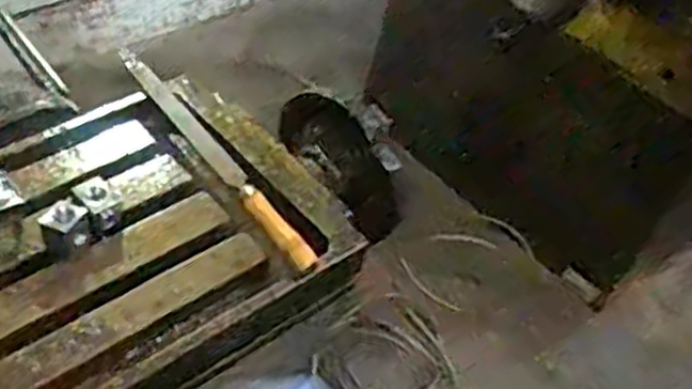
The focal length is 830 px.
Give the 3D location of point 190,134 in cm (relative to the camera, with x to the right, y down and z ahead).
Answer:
(-13.2, -5.1, 68.3)

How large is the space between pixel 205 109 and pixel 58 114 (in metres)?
0.125

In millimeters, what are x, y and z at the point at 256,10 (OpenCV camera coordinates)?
(-252, -514, 2273)

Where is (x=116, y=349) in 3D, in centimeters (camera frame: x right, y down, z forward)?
(-15.3, 10.4, 53.8)

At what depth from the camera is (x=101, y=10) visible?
198.5 centimetres

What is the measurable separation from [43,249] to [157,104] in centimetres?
19.0

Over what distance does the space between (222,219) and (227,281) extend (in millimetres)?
60

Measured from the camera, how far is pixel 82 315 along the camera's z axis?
1.772 ft

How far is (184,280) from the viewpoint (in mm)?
564

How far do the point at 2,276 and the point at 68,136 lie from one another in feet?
0.503

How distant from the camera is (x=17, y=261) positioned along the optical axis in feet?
1.807

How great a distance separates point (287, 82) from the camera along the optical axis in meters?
2.433

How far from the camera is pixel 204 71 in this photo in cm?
235.3

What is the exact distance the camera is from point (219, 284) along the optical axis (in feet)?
1.896

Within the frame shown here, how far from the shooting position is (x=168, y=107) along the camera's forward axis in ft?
2.279

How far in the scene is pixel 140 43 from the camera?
216.0 cm
